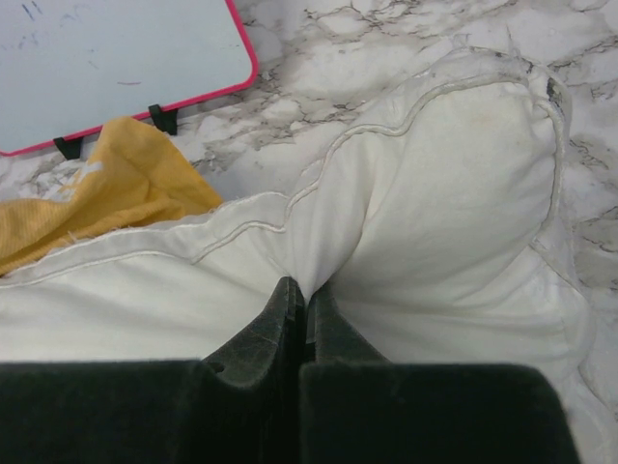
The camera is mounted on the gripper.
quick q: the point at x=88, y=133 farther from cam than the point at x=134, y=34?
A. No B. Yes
B
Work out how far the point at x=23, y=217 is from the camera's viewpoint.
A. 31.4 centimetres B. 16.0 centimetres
A
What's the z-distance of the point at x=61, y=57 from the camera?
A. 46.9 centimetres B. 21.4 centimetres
A
